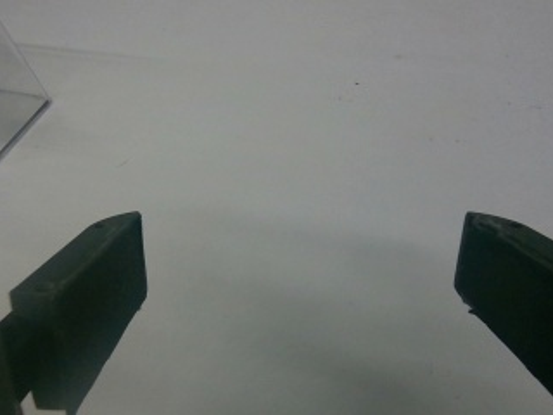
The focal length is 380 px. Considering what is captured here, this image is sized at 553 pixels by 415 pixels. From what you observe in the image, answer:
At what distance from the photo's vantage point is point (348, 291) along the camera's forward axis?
5.59 inches

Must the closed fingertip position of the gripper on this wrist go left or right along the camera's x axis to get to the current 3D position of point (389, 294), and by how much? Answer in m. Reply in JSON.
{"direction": "right", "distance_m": 0.036}

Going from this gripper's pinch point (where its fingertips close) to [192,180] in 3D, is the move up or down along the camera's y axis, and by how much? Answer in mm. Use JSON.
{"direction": "up", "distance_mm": 19}

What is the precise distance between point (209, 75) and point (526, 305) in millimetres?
197

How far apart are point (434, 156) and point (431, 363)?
0.095 meters

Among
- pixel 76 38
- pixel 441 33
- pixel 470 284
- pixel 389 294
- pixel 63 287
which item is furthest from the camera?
pixel 76 38

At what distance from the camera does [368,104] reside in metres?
0.200

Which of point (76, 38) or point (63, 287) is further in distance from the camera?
point (76, 38)

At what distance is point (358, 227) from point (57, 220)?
13.3cm

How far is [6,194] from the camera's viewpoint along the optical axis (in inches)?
6.97

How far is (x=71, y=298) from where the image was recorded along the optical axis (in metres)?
0.064

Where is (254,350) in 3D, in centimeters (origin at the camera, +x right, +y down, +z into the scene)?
(-0.8, 5.0, 13.1)

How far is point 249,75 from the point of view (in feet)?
0.722

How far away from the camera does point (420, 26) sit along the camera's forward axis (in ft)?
0.783

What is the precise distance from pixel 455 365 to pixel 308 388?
4.9cm

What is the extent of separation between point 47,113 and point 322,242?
0.174 m

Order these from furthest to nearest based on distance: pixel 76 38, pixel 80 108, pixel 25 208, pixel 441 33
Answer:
pixel 76 38, pixel 441 33, pixel 80 108, pixel 25 208

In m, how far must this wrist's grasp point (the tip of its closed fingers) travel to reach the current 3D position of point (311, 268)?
0.040

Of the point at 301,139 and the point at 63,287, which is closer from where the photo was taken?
the point at 63,287

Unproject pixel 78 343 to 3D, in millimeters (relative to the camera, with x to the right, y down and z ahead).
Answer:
(-36, 25, 67)

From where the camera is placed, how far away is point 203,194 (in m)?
0.171

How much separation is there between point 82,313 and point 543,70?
25.0 cm

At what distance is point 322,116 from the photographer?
197 millimetres

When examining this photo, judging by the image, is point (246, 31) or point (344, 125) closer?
point (344, 125)

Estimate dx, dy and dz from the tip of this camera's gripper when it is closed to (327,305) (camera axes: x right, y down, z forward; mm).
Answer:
(13, 30, 27)

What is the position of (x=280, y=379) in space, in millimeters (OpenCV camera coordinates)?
(1, 57, 125)

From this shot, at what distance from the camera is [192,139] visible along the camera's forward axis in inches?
7.55
